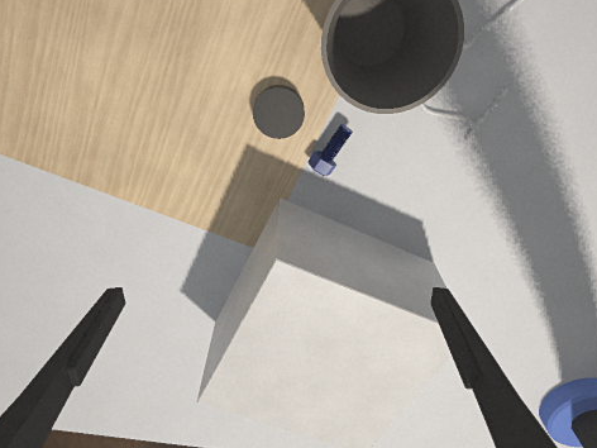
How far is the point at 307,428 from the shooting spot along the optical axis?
37.1cm

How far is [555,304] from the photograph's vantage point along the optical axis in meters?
0.426

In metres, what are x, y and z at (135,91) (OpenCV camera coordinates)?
(-0.124, -0.101, 0.315)

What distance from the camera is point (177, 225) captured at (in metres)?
0.376

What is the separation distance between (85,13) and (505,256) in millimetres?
398

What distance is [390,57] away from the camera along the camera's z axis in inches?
11.85

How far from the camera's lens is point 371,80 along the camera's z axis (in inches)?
11.07

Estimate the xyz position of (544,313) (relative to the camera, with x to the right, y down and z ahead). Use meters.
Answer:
(0.242, 0.087, 0.431)

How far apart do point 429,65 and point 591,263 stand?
0.902 feet

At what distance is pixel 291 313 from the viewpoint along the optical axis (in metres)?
0.307

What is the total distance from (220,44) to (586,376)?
501 mm

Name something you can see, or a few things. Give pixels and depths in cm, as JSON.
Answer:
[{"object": "box", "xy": [325, 332], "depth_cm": 31.7}, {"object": "cap", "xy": [278, 112], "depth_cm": 31.3}, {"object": "bolt", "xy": [329, 152], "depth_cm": 32.7}, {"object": "cup", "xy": [392, 38], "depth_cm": 29.5}]

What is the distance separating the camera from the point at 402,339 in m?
0.321

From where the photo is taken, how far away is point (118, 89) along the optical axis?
1.031 ft
